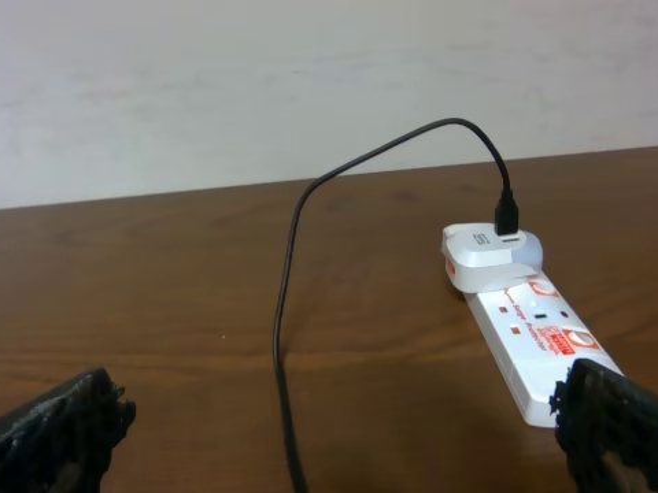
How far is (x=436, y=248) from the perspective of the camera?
17.25 inches

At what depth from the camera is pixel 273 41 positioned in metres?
0.529

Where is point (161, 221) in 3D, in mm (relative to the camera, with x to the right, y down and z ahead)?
(-208, -32, 552)

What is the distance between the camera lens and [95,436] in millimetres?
81

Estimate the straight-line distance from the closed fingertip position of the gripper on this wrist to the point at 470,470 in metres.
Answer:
0.192

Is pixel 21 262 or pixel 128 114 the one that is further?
pixel 128 114

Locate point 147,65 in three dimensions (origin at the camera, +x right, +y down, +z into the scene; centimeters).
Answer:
(-22.0, -22.1, 53.7)

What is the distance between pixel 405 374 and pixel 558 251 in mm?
216

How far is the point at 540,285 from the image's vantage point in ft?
1.110

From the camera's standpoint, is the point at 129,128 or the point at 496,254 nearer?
the point at 496,254

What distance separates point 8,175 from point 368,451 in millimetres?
612

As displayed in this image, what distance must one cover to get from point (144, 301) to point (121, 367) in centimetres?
8.2

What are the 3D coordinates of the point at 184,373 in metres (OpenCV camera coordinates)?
(-0.107, 0.094, 0.331)

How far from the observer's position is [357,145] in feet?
1.961

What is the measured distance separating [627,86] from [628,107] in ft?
0.094

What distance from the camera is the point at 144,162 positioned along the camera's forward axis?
59.9 centimetres

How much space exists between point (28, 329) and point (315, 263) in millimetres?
265

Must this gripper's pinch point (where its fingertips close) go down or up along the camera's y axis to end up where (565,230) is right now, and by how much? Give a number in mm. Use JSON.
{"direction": "up", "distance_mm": 50}

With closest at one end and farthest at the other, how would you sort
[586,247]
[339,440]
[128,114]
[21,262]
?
1. [339,440]
2. [586,247]
3. [21,262]
4. [128,114]

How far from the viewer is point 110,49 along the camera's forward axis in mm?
527

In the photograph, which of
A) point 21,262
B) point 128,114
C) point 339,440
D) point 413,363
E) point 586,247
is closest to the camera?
point 339,440

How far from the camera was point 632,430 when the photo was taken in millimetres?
72

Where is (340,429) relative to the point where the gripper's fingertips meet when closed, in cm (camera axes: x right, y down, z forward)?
(0.7, 8.0, 18.2)

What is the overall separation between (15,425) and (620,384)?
3.94 inches

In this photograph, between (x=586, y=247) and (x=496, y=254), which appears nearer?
(x=496, y=254)

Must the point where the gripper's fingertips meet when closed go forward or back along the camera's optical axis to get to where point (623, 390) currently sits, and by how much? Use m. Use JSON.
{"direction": "back", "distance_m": 0.018}

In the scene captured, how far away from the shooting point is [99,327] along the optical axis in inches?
15.18
